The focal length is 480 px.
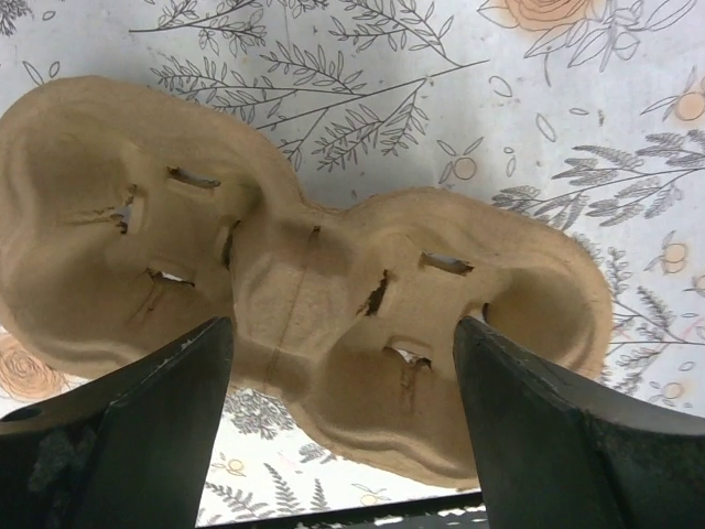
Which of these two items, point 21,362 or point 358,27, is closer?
point 358,27

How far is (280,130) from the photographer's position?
195 mm

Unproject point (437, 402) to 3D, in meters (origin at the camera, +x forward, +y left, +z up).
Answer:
(0.191, -0.034, -0.056)

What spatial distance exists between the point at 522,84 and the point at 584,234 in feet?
0.224

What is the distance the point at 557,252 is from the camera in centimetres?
15.2

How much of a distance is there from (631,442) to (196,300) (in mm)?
172

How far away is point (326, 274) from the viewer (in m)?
0.156

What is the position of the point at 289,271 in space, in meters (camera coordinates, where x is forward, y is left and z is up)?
(0.155, 0.021, -0.002)

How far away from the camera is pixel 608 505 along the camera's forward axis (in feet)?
0.209

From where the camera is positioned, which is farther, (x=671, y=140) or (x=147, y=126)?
(x=671, y=140)

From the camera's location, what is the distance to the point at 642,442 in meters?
0.057

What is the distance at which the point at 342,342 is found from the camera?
193 mm

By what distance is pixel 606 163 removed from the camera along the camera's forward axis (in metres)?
0.195

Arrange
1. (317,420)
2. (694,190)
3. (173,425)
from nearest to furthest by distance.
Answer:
1. (173,425)
2. (317,420)
3. (694,190)

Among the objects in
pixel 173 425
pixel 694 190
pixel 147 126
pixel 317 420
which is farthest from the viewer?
pixel 694 190

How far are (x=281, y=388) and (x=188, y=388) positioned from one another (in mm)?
63

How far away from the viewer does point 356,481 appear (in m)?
0.249

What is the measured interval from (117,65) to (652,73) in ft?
0.688

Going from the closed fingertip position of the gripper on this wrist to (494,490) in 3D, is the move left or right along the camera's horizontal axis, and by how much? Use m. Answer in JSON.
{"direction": "right", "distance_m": 0.037}

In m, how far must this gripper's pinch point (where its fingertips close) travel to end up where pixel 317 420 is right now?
0.044

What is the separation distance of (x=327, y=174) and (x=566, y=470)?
150mm

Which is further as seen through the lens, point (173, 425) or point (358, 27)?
point (358, 27)

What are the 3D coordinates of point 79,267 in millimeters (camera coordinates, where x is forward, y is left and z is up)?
(178, 104, -1)

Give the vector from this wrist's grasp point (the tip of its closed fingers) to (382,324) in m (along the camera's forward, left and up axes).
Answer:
(0.054, -0.016, -0.006)

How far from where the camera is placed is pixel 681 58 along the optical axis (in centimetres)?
18.3

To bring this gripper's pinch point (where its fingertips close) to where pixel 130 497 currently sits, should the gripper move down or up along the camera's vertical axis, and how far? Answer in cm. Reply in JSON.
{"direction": "down", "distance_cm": 2.0}

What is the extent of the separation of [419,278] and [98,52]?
0.513 ft
